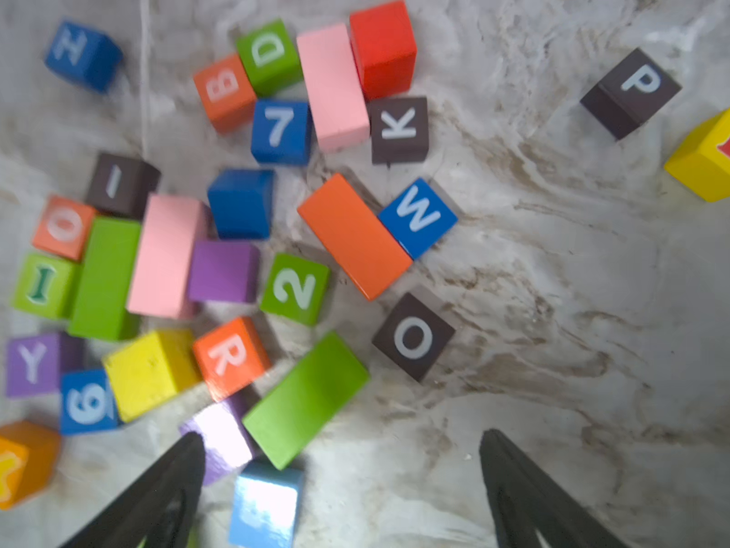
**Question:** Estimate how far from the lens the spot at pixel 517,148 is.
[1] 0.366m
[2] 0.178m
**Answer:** [2]

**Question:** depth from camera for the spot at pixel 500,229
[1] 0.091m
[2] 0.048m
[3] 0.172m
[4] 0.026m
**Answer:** [3]

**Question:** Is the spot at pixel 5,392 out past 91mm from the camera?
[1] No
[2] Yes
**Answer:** [2]

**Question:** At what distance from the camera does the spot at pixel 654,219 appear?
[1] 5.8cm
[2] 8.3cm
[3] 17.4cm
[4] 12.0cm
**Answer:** [3]

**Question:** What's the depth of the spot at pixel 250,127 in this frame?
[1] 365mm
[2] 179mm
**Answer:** [2]

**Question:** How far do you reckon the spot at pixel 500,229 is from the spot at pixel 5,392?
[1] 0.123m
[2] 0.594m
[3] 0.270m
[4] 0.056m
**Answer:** [3]

